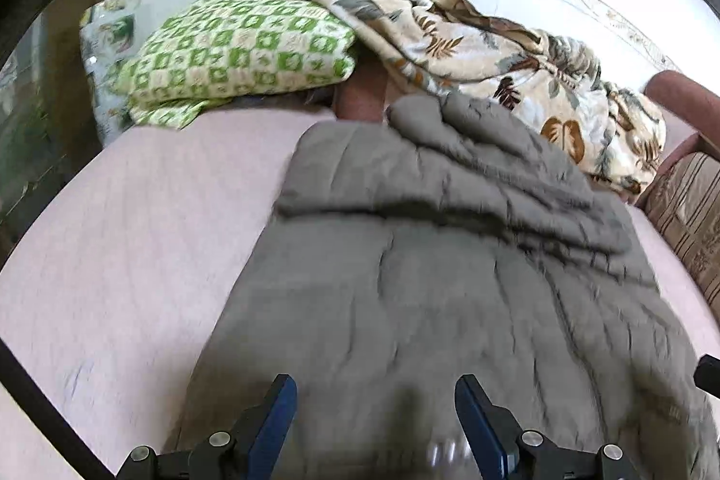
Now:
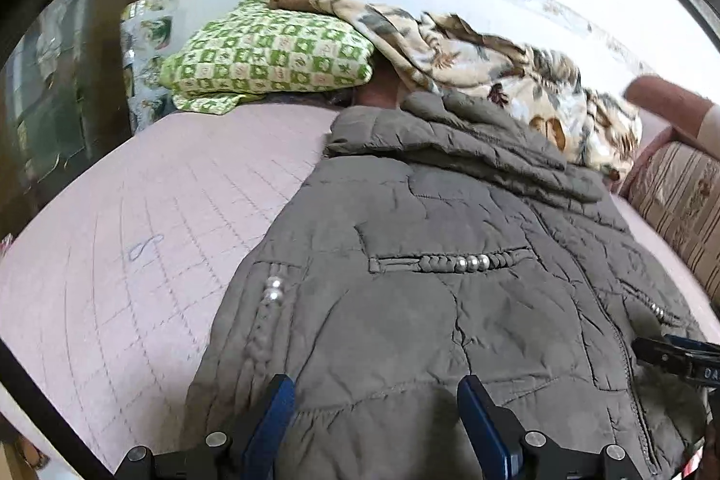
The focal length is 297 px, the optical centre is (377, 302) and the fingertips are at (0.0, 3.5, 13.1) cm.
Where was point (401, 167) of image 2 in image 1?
[374, 232]
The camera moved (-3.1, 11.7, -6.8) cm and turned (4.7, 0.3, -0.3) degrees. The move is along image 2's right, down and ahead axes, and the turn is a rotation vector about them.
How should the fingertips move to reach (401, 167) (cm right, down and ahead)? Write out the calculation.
Match in image 1: (374, 232)
Lens distortion: too large to triangulate
Depth by eye ~ 30.0 cm
Right of the camera ~ 2.6 cm
Down from the camera ~ -14.7 cm
From the fingertips = (right, down, depth) - fingertips = (2.6, -14.7, 30.0) - (0.0, 3.5, 13.1) = (2.6, -18.2, 16.9) cm
Is that point where the fingertips would close? no
